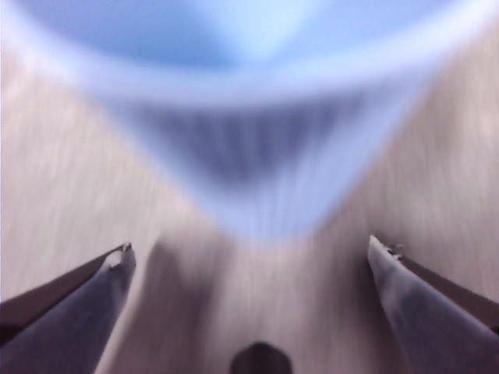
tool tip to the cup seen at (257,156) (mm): 45
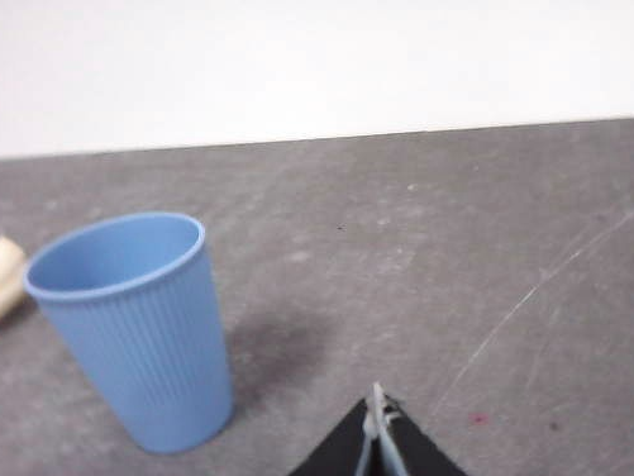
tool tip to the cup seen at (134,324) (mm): 154
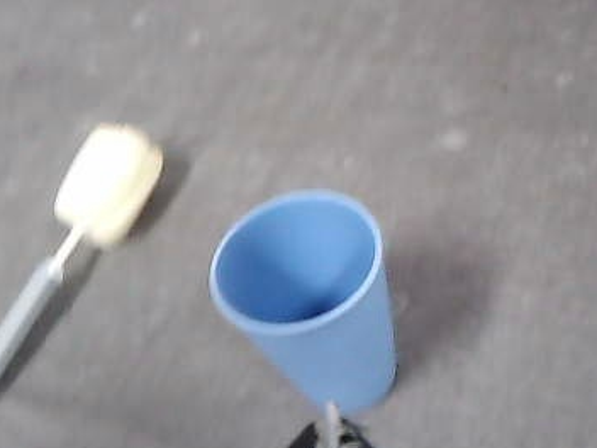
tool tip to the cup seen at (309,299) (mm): 284
